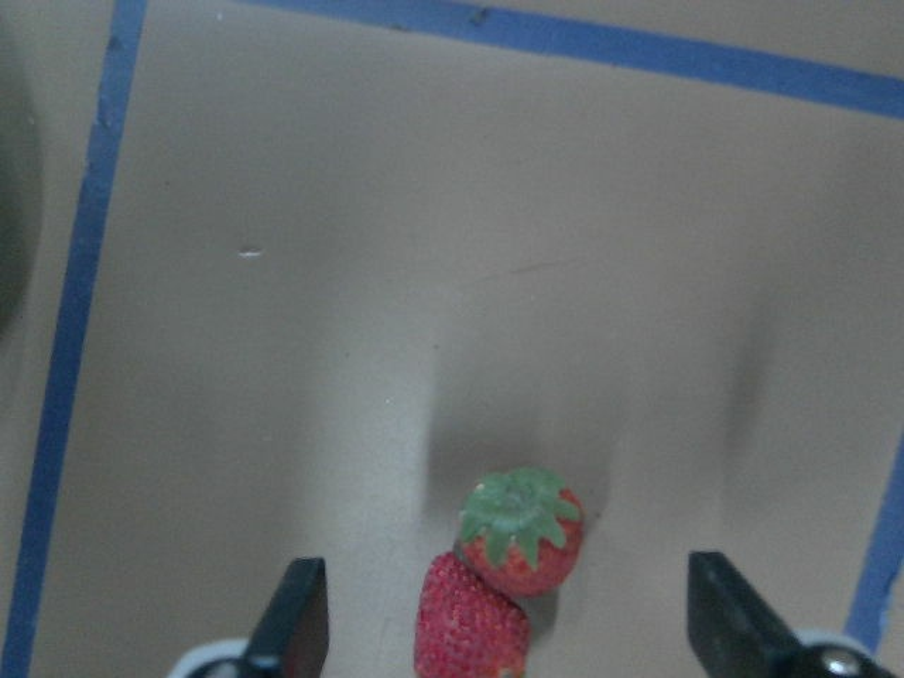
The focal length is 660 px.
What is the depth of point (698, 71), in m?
0.169
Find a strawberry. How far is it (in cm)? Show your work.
Location: (472, 634)
Opposite edges: (417, 615), (524, 615)
Apparent size = 524 - 417 = 107 px
True size: about 2.7 cm
Distance = focal length * true size / apparent size = 660 * 2.7 / 107 = 16.7 cm
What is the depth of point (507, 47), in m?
0.173
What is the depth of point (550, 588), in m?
0.161
